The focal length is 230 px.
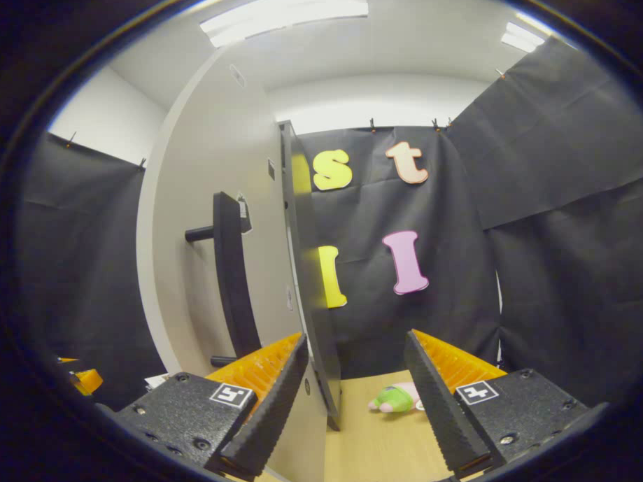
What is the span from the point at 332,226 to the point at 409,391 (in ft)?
2.519

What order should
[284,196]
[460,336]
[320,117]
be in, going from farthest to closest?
[320,117], [460,336], [284,196]

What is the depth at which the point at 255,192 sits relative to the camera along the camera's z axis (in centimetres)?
29.7

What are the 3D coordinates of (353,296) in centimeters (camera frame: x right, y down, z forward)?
(12.7, 25.4, 87.7)

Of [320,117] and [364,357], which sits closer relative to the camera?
[364,357]

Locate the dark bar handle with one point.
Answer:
(229,272)

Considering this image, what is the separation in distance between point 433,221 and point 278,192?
0.722 meters

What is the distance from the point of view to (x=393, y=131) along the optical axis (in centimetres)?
103.7

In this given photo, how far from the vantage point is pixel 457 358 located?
0.084 meters

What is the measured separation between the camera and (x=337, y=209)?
975 millimetres

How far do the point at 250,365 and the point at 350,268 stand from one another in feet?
2.702

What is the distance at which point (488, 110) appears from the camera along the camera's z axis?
593mm

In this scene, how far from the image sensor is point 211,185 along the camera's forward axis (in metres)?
0.178

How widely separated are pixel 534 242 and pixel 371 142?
0.929 m

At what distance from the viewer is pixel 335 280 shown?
90.6cm

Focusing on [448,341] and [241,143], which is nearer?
[241,143]

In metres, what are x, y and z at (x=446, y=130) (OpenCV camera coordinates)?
(0.642, -0.686, 0.932)

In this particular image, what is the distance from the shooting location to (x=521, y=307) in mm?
615
